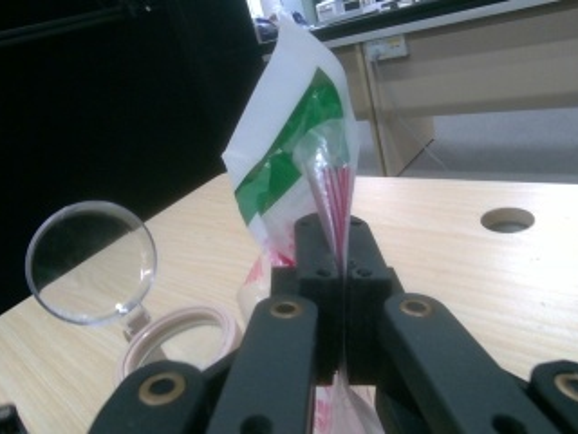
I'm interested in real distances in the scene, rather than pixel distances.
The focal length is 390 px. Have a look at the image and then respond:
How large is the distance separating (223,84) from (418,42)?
799mm

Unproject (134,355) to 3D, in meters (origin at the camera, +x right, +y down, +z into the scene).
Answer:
(-0.098, 0.088, 0.250)

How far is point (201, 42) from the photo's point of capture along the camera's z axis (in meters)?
1.319

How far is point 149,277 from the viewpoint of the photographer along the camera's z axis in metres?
0.274

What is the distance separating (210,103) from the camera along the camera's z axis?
1.360 meters

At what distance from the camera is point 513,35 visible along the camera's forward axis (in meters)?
1.359

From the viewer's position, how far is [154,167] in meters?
1.184

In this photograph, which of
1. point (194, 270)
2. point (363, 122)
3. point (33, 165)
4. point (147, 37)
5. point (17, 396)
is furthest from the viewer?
point (363, 122)

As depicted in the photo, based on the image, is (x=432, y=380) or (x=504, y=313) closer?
(x=432, y=380)

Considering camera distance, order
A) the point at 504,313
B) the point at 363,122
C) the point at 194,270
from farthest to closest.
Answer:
the point at 363,122, the point at 194,270, the point at 504,313

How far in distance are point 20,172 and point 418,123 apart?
1.778 metres

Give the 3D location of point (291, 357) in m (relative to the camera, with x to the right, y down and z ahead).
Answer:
(0.000, 0.021, 0.058)

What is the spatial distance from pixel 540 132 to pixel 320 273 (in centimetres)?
229.6

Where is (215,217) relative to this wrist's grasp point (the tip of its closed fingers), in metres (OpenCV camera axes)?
(-0.123, -0.005, 0.501)

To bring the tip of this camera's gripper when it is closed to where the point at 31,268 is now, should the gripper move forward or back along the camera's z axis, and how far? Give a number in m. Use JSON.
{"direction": "forward", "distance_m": 0.117}

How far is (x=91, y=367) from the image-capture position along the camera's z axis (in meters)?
0.389

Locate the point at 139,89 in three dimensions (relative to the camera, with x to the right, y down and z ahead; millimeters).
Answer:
(-433, -370, 1139)

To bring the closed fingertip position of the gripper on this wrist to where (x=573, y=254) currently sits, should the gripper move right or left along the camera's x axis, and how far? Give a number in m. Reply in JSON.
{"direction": "right", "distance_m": 0.239}

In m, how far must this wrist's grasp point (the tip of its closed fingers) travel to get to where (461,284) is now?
0.280

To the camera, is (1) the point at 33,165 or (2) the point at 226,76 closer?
(1) the point at 33,165

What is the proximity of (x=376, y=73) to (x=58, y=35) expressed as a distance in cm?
123.8

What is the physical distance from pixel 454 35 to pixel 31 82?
54.87 inches

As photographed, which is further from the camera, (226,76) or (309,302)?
(226,76)

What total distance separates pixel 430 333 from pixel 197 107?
1.352 metres

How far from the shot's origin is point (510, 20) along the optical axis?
4.410 feet

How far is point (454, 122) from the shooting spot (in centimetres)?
237.2

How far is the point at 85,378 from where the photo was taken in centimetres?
37.8
